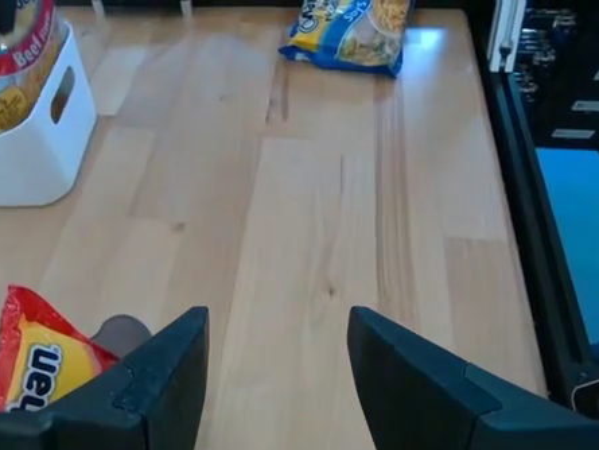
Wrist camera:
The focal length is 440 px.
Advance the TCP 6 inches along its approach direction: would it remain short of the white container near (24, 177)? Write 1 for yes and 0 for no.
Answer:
1
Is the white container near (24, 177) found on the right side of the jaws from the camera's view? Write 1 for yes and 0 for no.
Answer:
0
